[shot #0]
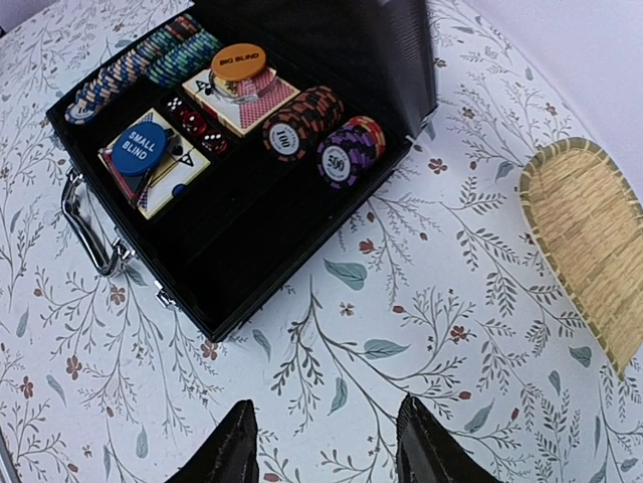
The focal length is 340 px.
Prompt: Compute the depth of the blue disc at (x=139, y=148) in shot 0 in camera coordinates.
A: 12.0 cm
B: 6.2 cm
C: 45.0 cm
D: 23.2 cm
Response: D

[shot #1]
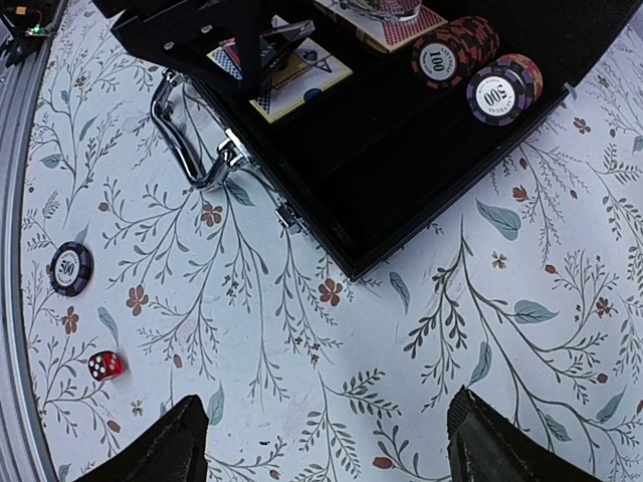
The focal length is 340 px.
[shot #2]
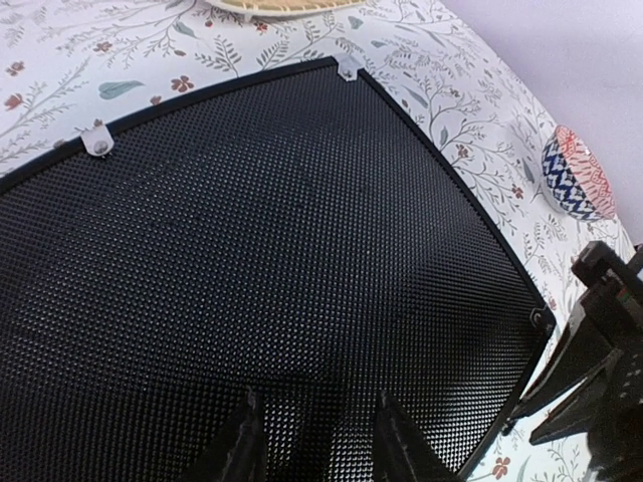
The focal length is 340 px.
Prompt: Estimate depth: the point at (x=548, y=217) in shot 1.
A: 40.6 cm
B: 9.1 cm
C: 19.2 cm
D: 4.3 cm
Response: C

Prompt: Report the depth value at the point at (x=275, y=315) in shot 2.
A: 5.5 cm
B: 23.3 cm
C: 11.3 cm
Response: C

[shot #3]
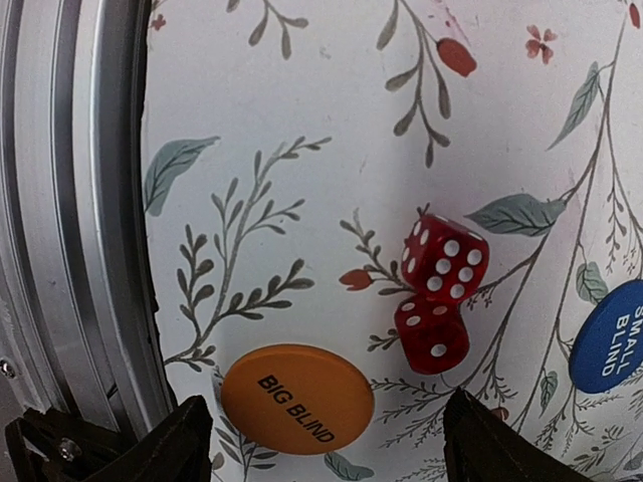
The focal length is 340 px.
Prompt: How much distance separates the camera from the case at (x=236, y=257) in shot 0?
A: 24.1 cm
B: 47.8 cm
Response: A

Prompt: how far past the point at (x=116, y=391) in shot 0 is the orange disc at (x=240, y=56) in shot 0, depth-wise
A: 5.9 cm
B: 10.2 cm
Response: A

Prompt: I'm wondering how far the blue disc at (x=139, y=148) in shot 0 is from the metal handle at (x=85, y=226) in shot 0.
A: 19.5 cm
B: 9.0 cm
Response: B

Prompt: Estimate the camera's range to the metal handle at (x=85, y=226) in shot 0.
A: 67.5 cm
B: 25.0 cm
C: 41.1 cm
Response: B

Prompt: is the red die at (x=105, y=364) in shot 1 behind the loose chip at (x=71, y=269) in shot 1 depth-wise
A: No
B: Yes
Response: A

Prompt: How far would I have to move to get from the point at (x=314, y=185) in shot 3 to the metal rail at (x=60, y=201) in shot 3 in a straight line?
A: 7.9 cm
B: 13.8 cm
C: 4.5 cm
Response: A

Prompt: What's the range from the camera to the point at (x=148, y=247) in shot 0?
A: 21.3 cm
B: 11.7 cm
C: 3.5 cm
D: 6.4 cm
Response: A

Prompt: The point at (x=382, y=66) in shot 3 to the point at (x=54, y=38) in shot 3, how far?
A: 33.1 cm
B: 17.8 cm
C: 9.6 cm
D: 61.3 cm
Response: C

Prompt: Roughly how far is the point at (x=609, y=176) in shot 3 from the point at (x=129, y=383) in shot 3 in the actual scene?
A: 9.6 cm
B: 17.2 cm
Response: B

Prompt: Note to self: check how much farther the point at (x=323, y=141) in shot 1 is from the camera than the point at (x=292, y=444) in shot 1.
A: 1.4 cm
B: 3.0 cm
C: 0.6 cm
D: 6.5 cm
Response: B

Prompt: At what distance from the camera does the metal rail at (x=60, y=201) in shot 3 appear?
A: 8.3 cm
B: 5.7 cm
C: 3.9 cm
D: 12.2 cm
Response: A

